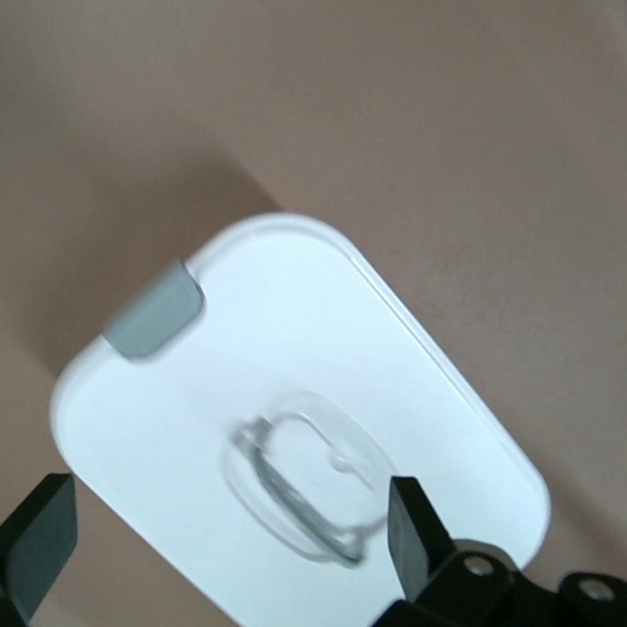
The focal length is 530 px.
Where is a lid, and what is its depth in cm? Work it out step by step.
Location: (244, 413)
Opposite edges: (171, 564), (434, 343)
Size in the image = √((434 - 171)² + (564 - 343)²) = 344 px
Actual size ≈ 23.4 cm
Distance = focal length × actual size / size in the image = 530 × 23.4 / 344 = 36.1 cm
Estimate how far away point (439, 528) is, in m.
0.119
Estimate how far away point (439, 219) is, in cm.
47.0
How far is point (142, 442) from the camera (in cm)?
34.3
